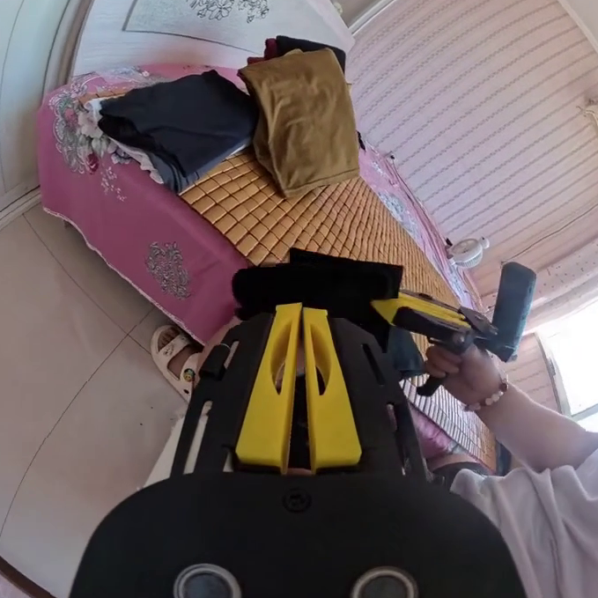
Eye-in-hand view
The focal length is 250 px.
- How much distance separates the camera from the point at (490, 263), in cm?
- 212.6 centimetres
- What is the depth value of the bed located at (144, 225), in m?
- 0.412 metres
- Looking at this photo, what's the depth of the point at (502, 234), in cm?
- 191.4 centimetres
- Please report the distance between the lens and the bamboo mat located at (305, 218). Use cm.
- 55.2 centimetres
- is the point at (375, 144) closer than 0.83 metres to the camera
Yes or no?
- no
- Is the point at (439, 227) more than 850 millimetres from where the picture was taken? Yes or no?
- yes
